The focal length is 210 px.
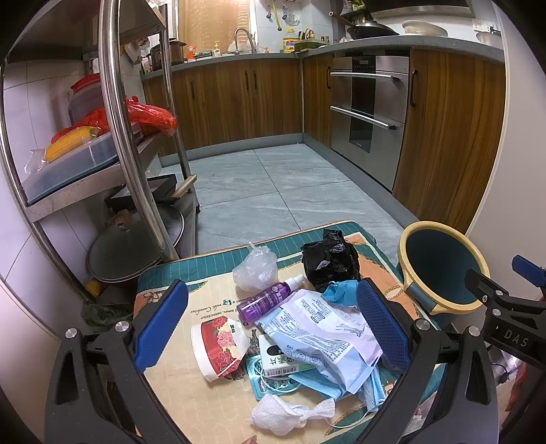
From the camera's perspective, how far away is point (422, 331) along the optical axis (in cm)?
5.6

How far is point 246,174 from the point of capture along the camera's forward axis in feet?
4.103

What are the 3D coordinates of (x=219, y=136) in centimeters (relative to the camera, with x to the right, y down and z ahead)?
(-39.3, -67.2, 148.3)

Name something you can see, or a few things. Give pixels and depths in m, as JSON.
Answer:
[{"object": "red floral paper cup", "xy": [218, 345], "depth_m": 0.244}, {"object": "steel rack", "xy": [119, 120], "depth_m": 0.227}, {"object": "patterned cushion", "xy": [205, 304], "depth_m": 0.332}, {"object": "black bag", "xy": [329, 260], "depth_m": 0.313}, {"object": "blue-white wrapper", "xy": [321, 338], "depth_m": 0.220}, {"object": "purple spray bottle", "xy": [268, 299], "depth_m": 0.309}]

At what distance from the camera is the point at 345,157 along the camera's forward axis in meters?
1.142

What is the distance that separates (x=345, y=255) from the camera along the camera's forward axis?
1.007 ft

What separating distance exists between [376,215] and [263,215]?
0.512 m

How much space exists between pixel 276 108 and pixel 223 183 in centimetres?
77.6

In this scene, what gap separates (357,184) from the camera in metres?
1.075

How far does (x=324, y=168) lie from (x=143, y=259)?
3.738ft

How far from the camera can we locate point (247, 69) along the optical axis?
3.974 ft

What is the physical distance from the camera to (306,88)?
4.361 feet

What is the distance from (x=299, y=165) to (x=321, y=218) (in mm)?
581

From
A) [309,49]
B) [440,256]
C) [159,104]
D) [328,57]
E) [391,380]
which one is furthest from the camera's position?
[159,104]

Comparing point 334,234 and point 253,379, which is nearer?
point 253,379

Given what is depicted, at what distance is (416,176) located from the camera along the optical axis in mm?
639

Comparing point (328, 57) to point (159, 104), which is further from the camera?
point (159, 104)

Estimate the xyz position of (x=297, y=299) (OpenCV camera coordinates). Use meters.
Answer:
(0.040, 0.113, 0.301)
